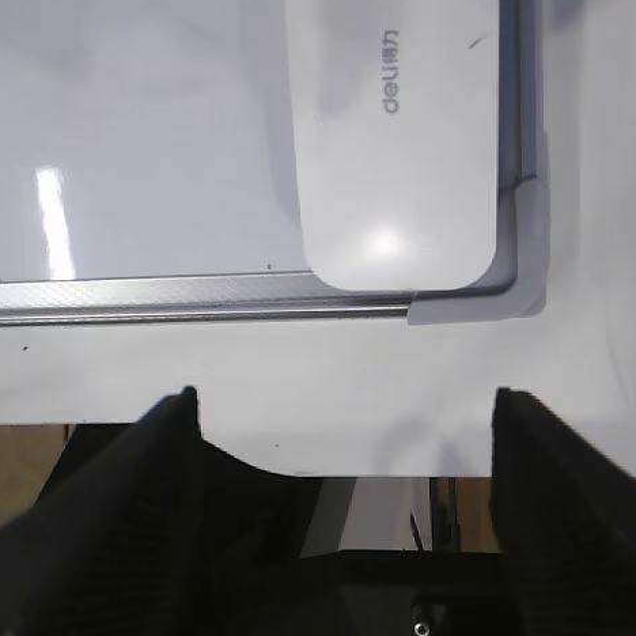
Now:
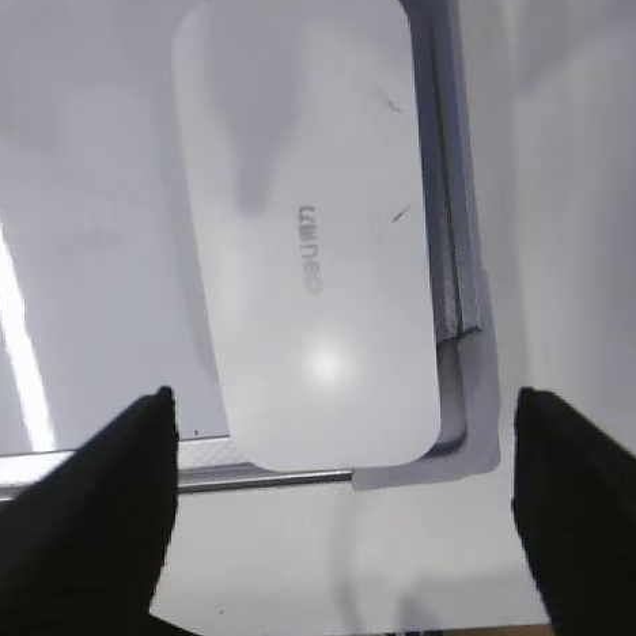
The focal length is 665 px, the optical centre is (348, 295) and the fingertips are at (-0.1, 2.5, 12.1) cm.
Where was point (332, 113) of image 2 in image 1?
out of view
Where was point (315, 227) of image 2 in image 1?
[397, 50]
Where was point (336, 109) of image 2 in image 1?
out of view
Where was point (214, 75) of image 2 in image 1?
out of view
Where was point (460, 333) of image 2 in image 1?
[518, 181]
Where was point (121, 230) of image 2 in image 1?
[217, 71]
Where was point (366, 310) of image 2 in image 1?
[437, 133]
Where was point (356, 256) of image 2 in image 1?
[433, 80]
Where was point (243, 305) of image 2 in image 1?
[327, 123]
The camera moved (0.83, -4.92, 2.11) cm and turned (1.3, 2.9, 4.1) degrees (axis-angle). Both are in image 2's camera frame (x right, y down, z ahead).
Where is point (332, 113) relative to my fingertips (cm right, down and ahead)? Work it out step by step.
Match in image 1: out of view, so can't triangulate
Depth ≈ 17.0 cm
Right of the camera = (x − centre x) × depth / focal length = (332 − 348) × 17.0 / 665 = -0.4 cm
Down from the camera = (y − centre y) × depth / focal length = (113 − 295) × 17.0 / 665 = -4.7 cm
Offset = (right, down, depth) − fingertips = (-0.4, -4.7, 17.0) − (-0.1, 2.5, 12.1) = (-0.3, -7.2, 4.9) cm
Between the fingers? no
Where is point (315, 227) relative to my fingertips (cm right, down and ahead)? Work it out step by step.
Match in image 1: (397, 50)
Lens distortion: small
Corrected for the turn = (397, 50) rotated by (-1.3, -2.9, -4.1) degrees = (346, 66)
Parallax in y = 66 − 227 = -161 px
Pixels from centre = 66 − 295 = -229 px
Depth = (focal length × move down − pixels from centre × move ahead) / parallax = (665 × (-4.92) − (-229) × 2.11) / (-161) = (-3271.8 − (-483.19)) / (-161) = -2788.61 / (-161) = 17.3 cm
Right of the camera = (x − centre x) × depth / focal length = (315 − 348) × 17.3 / 665 = -0.9 cm
Down from the camera = (y − centre y) × depth / focal length = (227 − 295) × 17.3 / 665 = -1.8 cm
Offset = (right, down, depth) − fingertips = (-0.9, -1.8, 17.3) − (-0.1, 2.5, 12.1) = (-0.8, -4.3, 5.2) cm
Between the fingers? no
